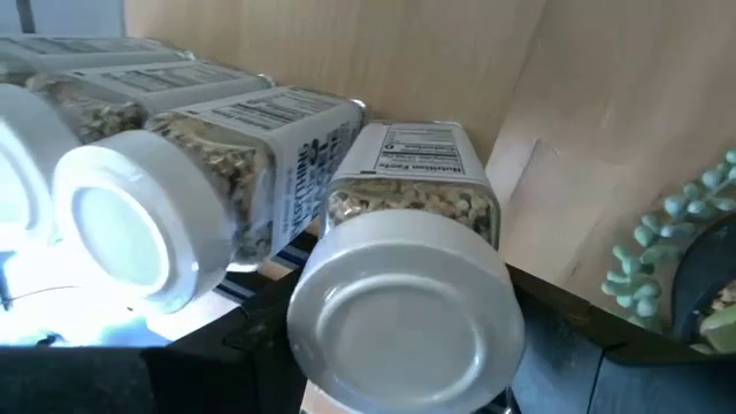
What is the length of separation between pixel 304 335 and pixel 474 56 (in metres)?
0.121

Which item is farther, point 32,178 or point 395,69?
point 395,69

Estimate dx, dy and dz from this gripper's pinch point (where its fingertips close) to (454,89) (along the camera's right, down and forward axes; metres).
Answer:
(0.024, -0.068, 0.040)

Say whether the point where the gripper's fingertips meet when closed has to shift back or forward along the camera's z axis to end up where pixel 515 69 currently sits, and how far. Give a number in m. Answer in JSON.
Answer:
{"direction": "forward", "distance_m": 0.030}

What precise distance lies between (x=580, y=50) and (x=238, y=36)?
15.6 cm

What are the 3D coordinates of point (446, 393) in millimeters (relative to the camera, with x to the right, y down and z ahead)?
(15, 36, 73)

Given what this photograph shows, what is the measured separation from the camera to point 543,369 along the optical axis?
0.245ft

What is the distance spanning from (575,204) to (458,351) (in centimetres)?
15.5

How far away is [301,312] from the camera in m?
0.069

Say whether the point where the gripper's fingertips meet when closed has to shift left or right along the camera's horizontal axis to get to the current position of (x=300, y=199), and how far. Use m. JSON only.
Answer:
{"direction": "left", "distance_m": 0.032}

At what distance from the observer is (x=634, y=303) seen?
0.579 ft

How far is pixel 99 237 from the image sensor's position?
0.295 feet

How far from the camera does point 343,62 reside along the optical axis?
0.527 ft

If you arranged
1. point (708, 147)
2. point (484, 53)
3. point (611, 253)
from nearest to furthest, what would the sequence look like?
point (484, 53), point (708, 147), point (611, 253)

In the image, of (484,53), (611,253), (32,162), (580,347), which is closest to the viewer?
(580,347)

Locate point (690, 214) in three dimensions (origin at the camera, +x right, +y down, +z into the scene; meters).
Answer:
(0.145, 0.002, 0.167)

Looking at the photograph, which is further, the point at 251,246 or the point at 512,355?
the point at 251,246

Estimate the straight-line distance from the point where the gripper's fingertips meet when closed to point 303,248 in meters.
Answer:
0.150

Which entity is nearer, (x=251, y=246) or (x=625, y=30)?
(x=251, y=246)

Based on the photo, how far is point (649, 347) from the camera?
0.186 ft

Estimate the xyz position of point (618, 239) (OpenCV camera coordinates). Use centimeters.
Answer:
(12.8, 1.5, 19.1)

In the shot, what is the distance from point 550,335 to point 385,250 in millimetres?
37

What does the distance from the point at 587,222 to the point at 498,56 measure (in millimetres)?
106

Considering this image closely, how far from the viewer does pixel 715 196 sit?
0.161m

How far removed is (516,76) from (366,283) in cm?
11.3

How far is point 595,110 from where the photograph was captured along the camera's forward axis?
17.3 centimetres

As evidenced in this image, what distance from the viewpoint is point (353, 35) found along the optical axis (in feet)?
0.507
